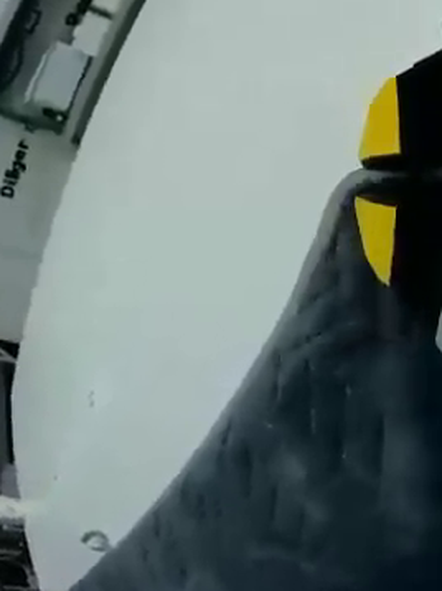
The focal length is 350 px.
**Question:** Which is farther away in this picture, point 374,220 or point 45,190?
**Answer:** Point 45,190

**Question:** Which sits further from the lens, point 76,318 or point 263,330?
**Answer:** Point 76,318

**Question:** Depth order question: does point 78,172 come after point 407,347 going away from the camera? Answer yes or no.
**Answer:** Yes

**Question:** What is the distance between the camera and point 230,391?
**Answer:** 0.171 metres

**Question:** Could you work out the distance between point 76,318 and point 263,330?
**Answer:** 0.331 metres

